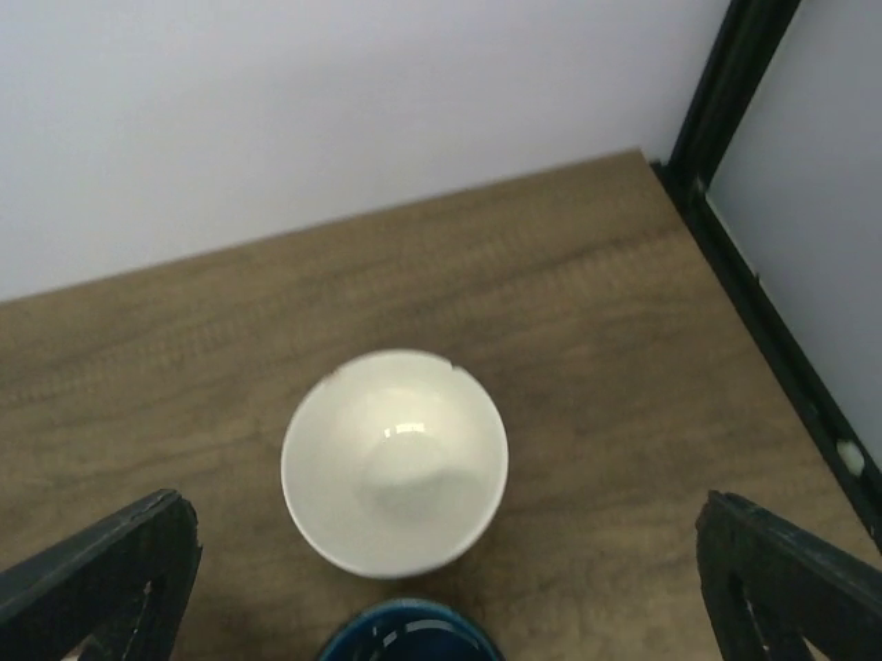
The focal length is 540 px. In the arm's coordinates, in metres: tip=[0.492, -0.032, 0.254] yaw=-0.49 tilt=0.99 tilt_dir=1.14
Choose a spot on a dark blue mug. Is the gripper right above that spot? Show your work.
Dark blue mug: at (403, 630)
Where the gripper would land: (483, 616)
Gap right in the picture ≈ -0.036 m
Gap up in the picture ≈ -0.009 m
Picture right, in the arm's axes = (cos(yaw), sin(yaw)) = (cos(-0.49), sin(-0.49)) = (0.882, -0.471)
Picture up, in the arm's axes = (-sin(yaw), cos(yaw)) = (0.471, 0.882)
Move = gap right · picture right + gap up · picture up = -0.036 · (0.882, -0.471) + (-0.009) · (0.471, 0.882) = (-0.036, 0.009) m
Target = tip + move = (0.492, -0.032) + (-0.036, 0.009) = (0.456, -0.023) m
Length of the move = √((-0.036)² + 0.009²) = 0.037 m
Lined up (within 0.02 m)? 0.037 ≥ 0.02, so no
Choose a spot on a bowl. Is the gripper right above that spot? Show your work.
Bowl: at (396, 448)
Where the gripper would land: (483, 616)
Gap right in the picture ≈ -0.050 m
Gap up in the picture ≈ 0.092 m
Picture right, in the arm's axes = (cos(yaw), sin(yaw)) = (cos(-0.49), sin(-0.49)) = (0.882, -0.471)
Picture up, in the arm's axes = (-sin(yaw), cos(yaw)) = (0.471, 0.882)
Move = gap right · picture right + gap up · picture up = -0.050 · (0.882, -0.471) + 0.092 · (0.471, 0.882) = (-0.001, 0.105) m
Target = tip + move = (0.492, -0.032) + (-0.001, 0.105) = (0.491, 0.073) m
Length of the move = √((-0.001)² + 0.105²) = 0.105 m
Lined up (within 0.02 m)? 0.105 ≥ 0.02, so no
